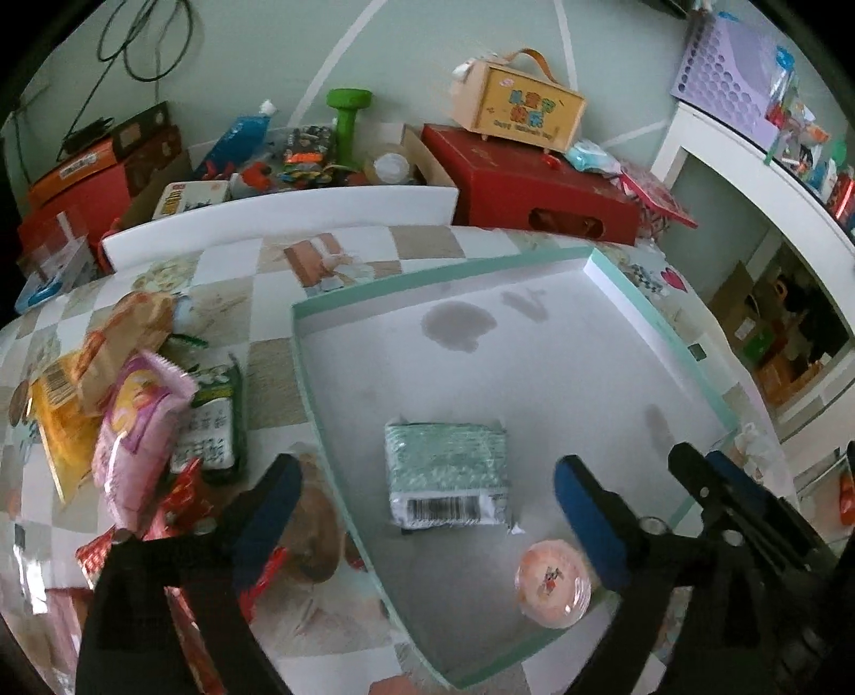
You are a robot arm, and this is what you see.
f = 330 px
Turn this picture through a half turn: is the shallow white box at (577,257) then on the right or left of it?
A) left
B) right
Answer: A)
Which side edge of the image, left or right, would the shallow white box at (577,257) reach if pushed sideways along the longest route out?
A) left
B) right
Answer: A)
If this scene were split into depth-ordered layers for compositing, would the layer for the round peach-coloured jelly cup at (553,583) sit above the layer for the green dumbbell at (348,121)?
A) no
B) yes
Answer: B)
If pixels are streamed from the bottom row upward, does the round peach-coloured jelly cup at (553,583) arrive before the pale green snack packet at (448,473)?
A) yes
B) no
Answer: A)
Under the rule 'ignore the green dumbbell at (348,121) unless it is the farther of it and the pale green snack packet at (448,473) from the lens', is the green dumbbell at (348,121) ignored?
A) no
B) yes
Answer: A)
